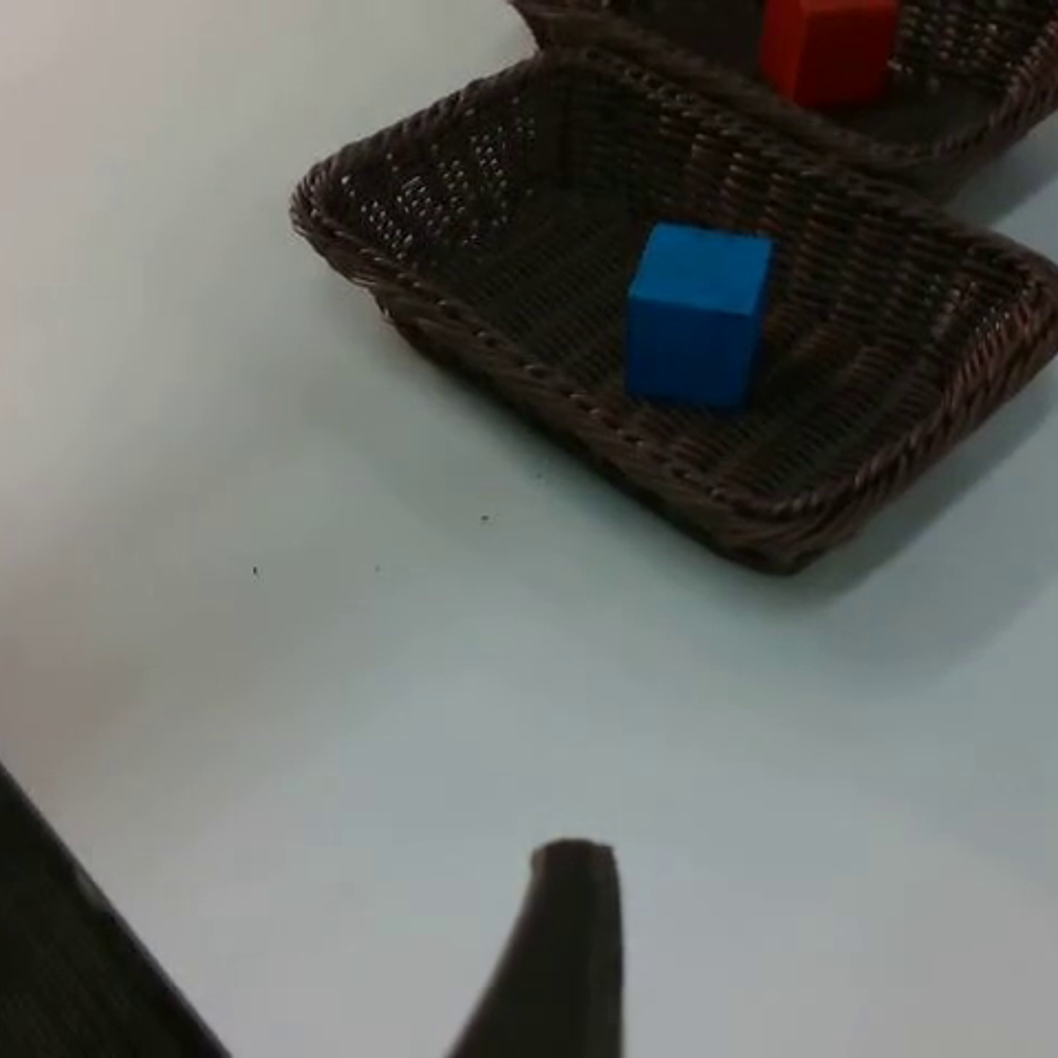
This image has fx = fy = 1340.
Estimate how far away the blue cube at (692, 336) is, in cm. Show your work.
Physical size ~ 6.9 cm
Opposite edges: (683, 402), (707, 229)
Size in the image = sqrt((707 - 683)**2 + (402 - 229)**2) = 175 px
Depth = focal length * physical size / size in the image = 1340 * 6.9 / 175 = 52.8 cm
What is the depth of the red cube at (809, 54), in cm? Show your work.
Physical size ~ 6.4 cm
Opposite edges: (761, 54), (891, 54)
Size in the image = 891 - 761 = 130 px
Depth = focal length * physical size / size in the image = 1340 * 6.4 / 130 = 66.0 cm
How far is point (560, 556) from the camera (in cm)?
51.6
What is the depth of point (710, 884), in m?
0.424
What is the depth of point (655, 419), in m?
0.545
